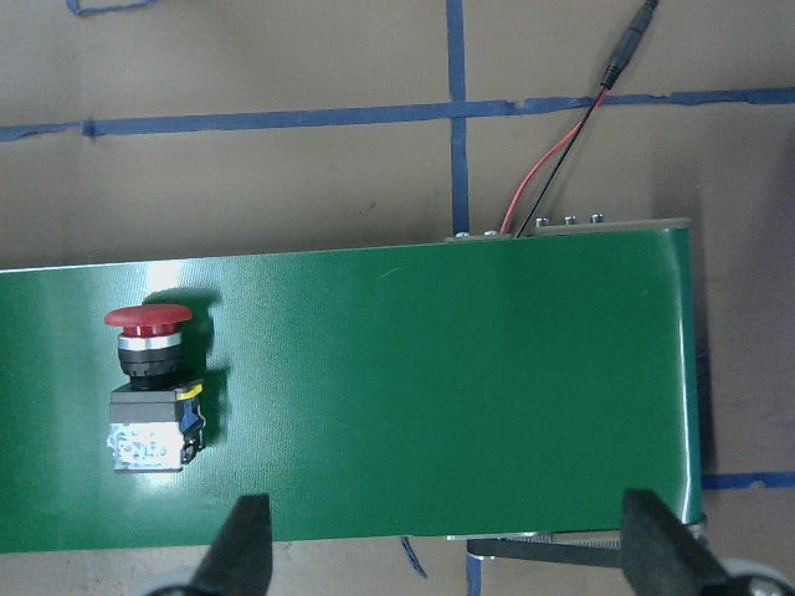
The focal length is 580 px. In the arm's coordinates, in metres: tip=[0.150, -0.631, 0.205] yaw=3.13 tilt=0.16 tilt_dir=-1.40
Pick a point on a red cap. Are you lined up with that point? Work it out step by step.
Red cap: pixel (150, 319)
Where the gripper would land: (432, 421)
Gap right in the picture ≈ -0.137 m
Gap up in the picture ≈ 0.055 m
Picture right, in the arm's axes = (cos(yaw), sin(yaw)) = (cos(3.13), sin(3.13)) = (-1.000, 0.012)
Picture up, in the arm's axes = (-sin(yaw), cos(yaw)) = (-0.012, -1.000)
Move = gap right * picture right + gap up * picture up = -0.137 * (-1.000, 0.012) + 0.055 * (-0.012, -1.000) = (0.136, -0.057) m
New position = tip + move = (0.150, -0.631) + (0.136, -0.057) = (0.286, -0.688) m
Length of the move = sqrt(0.136^2 + (-0.057)^2) = 0.147 m
Lined up (within 0.02 m)? 0.147 >= 0.02, so no
